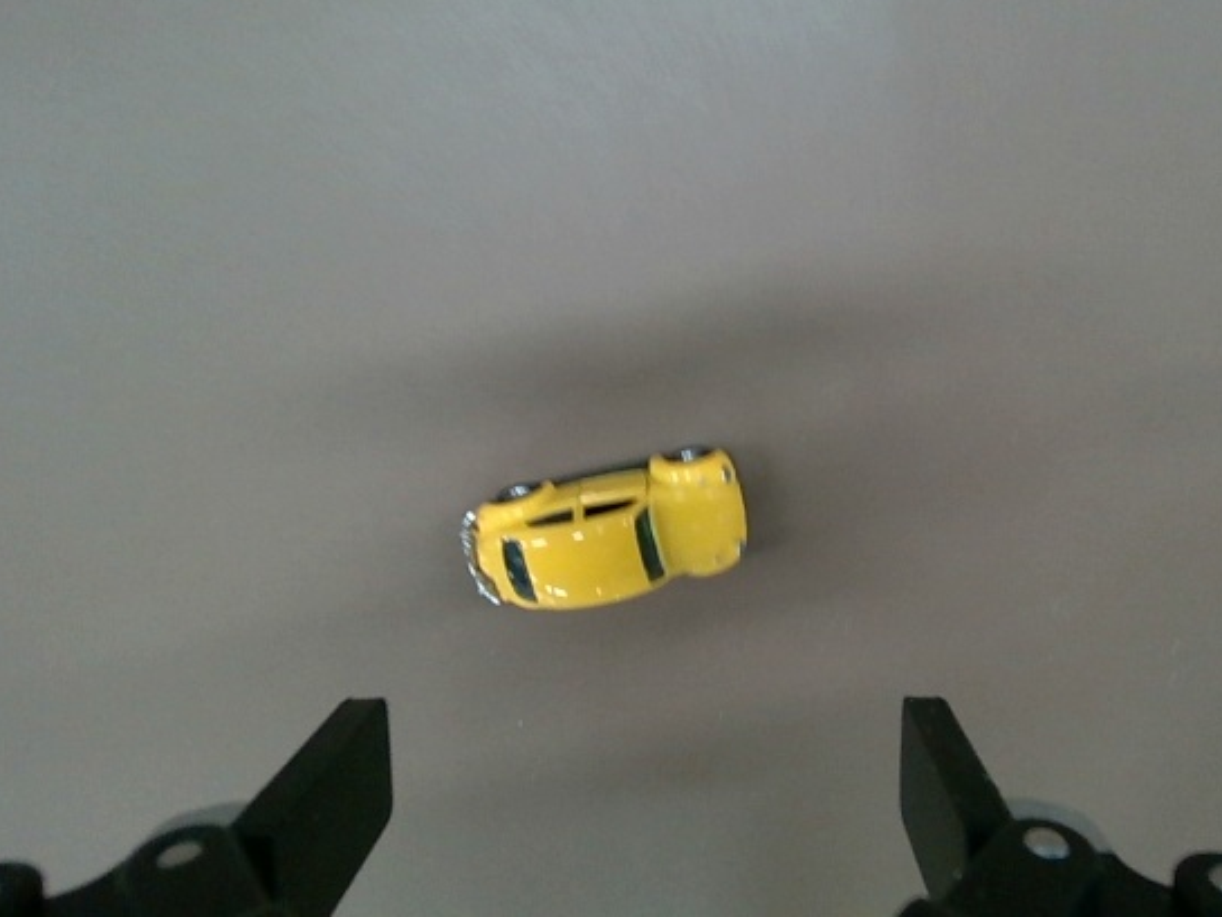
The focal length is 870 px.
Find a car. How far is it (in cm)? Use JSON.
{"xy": [597, 536], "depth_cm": 31.7}
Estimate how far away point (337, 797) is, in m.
0.129
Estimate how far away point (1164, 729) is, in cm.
39.2
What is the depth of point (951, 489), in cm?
35.5
